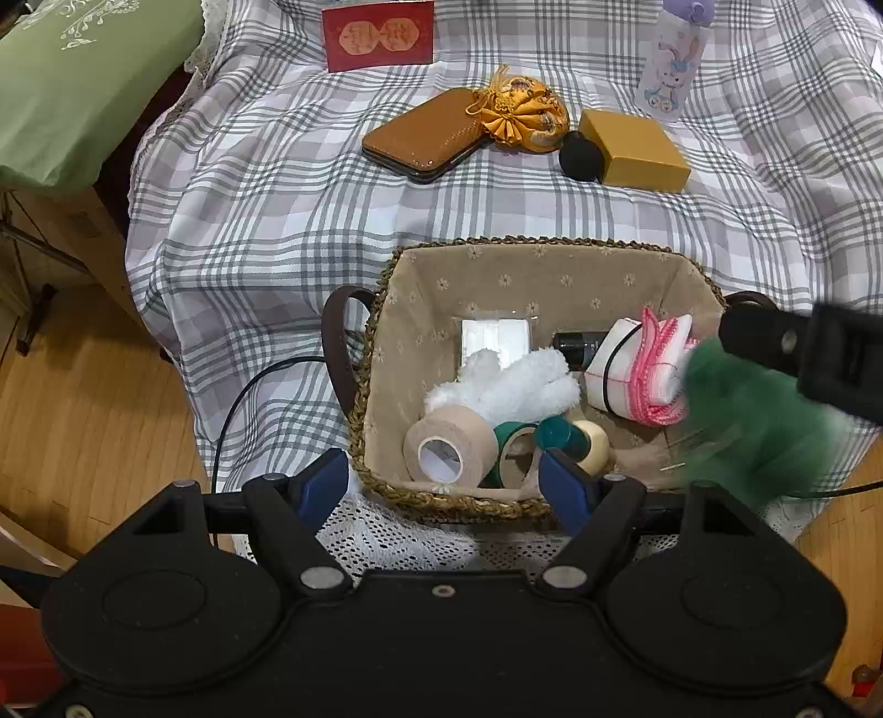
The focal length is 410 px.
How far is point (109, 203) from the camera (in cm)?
34.5
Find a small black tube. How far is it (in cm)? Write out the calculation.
Location: (579, 342)
Edges: (579, 331), (580, 371)
Apparent span = √((580 − 579)² + (371 − 331)²) = 40 px
Actual span ≈ 3.0 cm
Distance = focal length × actual span ÷ apparent span = 410 × 3.0 ÷ 40 = 30.8 cm
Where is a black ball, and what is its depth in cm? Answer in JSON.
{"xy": [580, 157], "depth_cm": 29.9}
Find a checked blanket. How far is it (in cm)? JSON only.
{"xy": [248, 220], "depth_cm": 30.0}
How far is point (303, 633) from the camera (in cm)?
4.7
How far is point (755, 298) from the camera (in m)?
0.208
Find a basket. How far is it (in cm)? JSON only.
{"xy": [381, 353], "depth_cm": 22.7}
